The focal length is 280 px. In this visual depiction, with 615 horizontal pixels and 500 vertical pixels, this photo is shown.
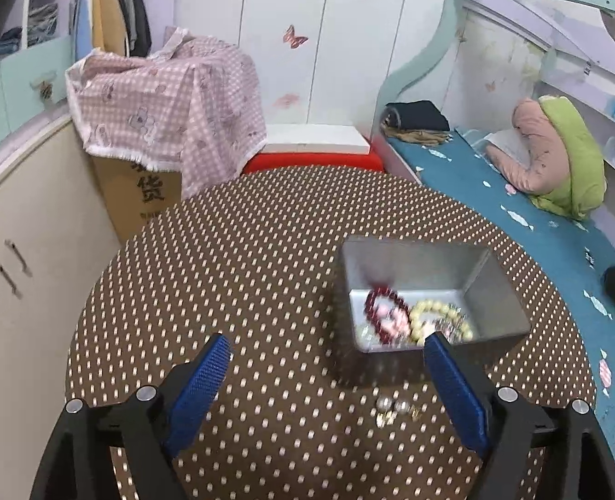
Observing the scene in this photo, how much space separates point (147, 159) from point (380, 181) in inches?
26.69

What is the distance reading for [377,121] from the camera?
148.1 cm

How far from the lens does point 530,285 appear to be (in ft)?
0.925

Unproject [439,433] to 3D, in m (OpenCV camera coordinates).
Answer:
(0.098, 0.140, 0.166)

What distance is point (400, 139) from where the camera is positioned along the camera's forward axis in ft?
4.326

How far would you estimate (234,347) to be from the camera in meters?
0.216

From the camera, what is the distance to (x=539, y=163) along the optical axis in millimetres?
973

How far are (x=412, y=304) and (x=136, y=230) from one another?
1067mm

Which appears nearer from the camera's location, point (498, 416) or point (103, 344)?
point (498, 416)

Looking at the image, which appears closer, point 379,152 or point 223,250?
point 223,250

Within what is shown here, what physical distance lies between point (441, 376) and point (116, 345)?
0.251 metres

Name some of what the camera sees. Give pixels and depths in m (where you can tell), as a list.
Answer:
- dotted round table (245, 246): 0.302 m
- pale yellow-green bead bracelet (443, 311)
- metal tin (428, 274): 0.248 m
- dark red bead bracelet (380, 306)

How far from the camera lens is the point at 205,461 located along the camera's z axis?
14.7 cm

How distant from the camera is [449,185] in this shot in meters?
1.037

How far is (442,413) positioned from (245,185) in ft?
1.184

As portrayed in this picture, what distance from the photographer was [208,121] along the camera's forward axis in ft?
2.510

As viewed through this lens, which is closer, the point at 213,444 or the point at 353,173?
the point at 213,444

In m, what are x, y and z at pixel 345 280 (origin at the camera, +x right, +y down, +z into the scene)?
(0.026, 0.020, 0.190)
